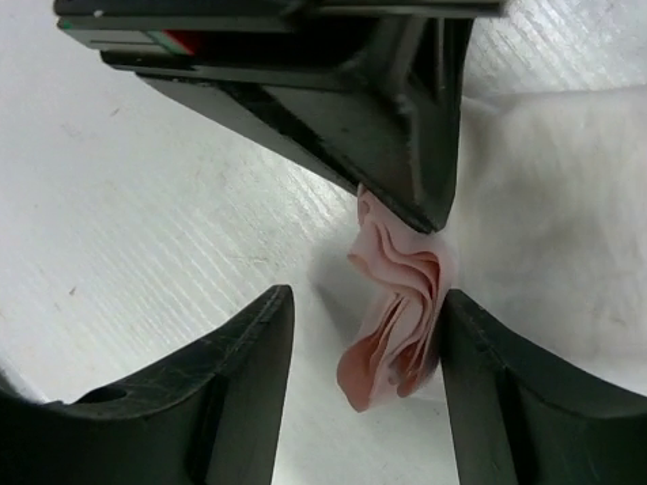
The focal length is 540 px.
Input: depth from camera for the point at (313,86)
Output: 7.2 cm, roughly.
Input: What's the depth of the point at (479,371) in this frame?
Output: 9.6 cm, roughly.
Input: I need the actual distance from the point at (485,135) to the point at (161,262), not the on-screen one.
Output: Roughly 11.2 cm.
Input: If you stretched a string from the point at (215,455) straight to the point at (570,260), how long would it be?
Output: I get 11.2 cm.
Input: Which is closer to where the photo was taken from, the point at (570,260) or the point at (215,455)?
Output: Pretty sure it's the point at (215,455).
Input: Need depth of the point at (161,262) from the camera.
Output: 18.3 cm, roughly.
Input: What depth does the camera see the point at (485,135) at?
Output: Somewhere near 14.5 cm.
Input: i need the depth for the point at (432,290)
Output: Around 13.8 cm.
